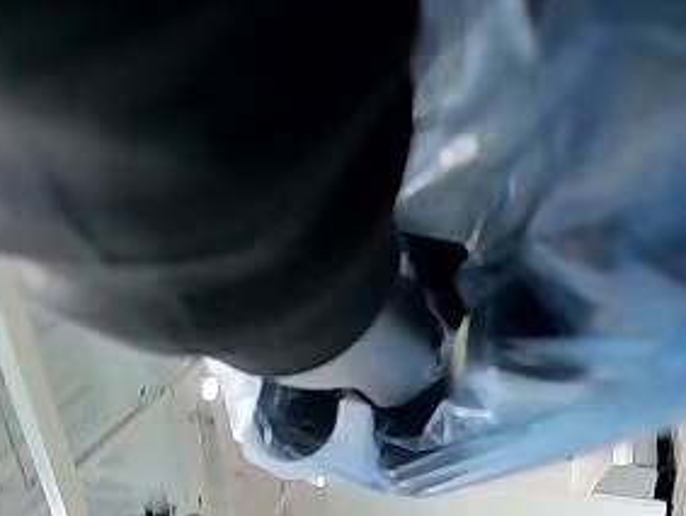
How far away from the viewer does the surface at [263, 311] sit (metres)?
0.062 m.

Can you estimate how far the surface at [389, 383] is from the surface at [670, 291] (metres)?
0.041 m.

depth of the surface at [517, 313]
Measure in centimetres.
10.8 cm.

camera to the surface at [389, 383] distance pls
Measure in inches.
3.7 in.

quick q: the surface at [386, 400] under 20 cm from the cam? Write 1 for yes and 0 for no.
1

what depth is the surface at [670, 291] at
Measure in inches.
4.0 in.

